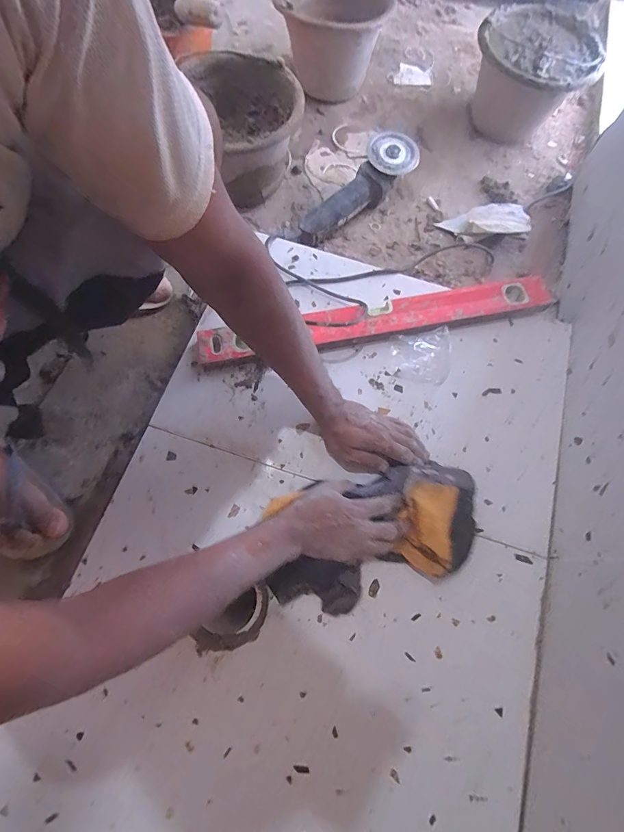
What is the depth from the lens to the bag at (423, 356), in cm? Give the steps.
Edges: (388, 359), (450, 359)
Real size parallel to the image plane ≈ 10.0 cm
Size in the image = 450 - 388 = 62 px
Focal length ≈ 390 px
Depth = focal length × real size / size in the image = 390 × 10.0 / 62 = 62.9 cm
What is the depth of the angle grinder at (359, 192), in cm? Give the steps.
Edges: (303, 243), (408, 137)
Real size parallel to the image plane ≈ 30.5 cm
Size in the image = √((408 - 303)² + (243 - 137)²) = 149 px
Depth = focal length × real size / size in the image = 390 × 30.5 / 149 = 79.8 cm
